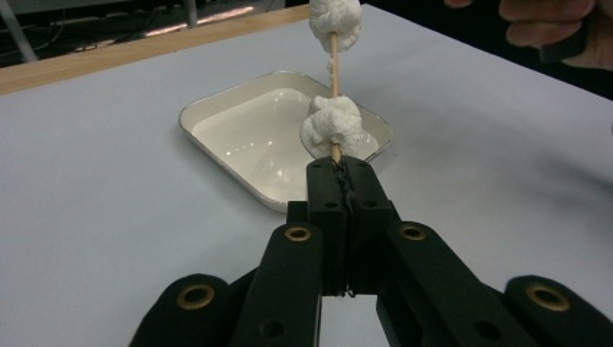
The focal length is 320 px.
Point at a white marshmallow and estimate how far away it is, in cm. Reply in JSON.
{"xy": [341, 25], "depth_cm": 12.5}
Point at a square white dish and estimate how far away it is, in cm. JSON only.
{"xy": [242, 123], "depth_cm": 29.9}
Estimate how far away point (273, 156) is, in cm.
27.3
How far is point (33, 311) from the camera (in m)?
0.169
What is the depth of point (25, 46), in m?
1.320
